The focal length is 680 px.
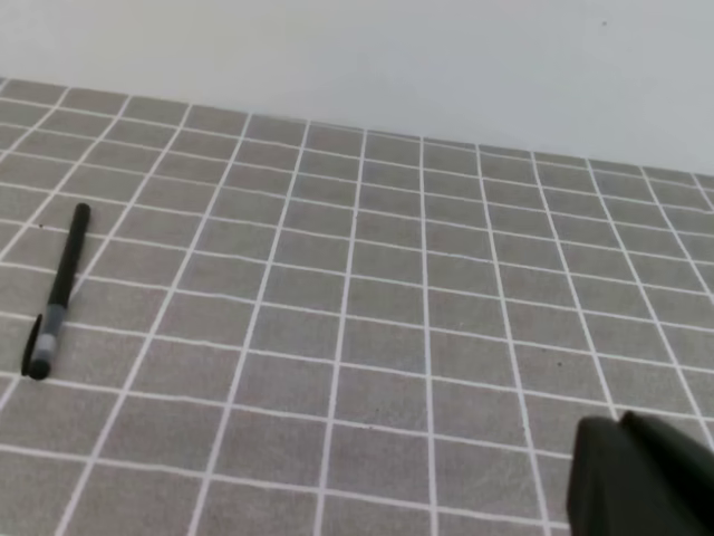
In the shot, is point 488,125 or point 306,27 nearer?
point 306,27

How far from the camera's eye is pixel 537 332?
1.302 ft

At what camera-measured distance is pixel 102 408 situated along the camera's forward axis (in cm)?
30.7

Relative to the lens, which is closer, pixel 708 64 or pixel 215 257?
pixel 215 257

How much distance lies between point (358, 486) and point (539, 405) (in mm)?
111

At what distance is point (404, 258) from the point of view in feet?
1.44

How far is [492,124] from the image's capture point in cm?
57.3

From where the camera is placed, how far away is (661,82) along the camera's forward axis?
0.55 metres

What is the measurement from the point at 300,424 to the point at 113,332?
0.11 metres

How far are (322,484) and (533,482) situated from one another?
0.10 m

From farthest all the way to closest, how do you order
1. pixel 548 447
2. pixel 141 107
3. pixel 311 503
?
1. pixel 141 107
2. pixel 548 447
3. pixel 311 503

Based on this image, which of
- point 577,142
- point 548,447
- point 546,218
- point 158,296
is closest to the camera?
point 548,447

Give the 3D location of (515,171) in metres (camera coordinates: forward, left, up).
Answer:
(0.560, -0.140, 0.096)

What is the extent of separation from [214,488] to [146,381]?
2.73 inches

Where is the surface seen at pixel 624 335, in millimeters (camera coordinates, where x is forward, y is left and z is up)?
(405, -165, -28)

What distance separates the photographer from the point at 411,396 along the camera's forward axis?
34.1cm

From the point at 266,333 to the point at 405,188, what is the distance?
0.20m

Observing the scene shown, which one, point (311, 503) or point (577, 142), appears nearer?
point (311, 503)

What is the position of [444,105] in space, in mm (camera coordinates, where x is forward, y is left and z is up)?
(562, -82, 151)

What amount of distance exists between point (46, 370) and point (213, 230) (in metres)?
0.15

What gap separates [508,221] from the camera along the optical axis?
19.42 inches

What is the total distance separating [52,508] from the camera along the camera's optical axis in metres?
0.27

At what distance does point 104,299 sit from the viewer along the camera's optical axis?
0.36 metres
